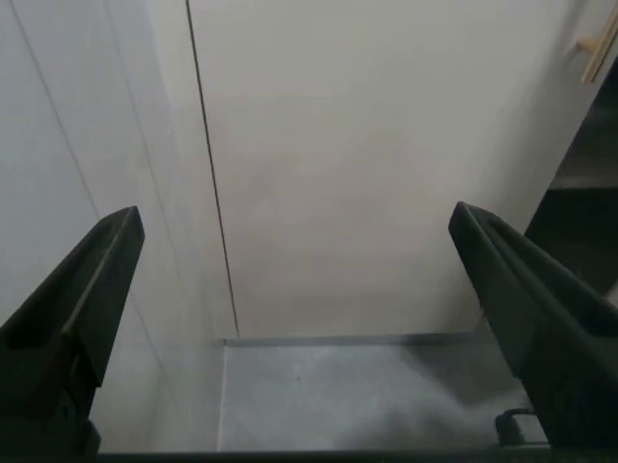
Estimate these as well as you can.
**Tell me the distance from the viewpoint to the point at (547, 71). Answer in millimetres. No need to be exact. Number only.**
466

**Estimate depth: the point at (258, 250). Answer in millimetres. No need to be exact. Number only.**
598

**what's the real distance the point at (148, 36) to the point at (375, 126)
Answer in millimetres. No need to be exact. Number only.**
255

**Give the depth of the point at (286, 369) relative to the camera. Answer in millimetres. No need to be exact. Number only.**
755

